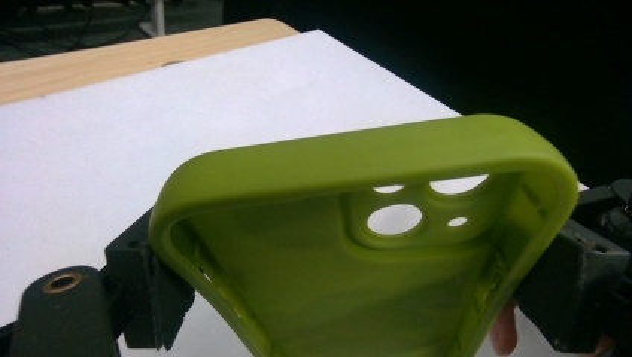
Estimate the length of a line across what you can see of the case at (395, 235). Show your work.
Real size ≈ 7.9 cm
Edges: (149, 235), (555, 235)
Size in the image = 555 − 149 = 406 px
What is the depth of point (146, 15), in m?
1.77
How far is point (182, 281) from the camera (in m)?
0.08
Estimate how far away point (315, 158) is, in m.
0.06
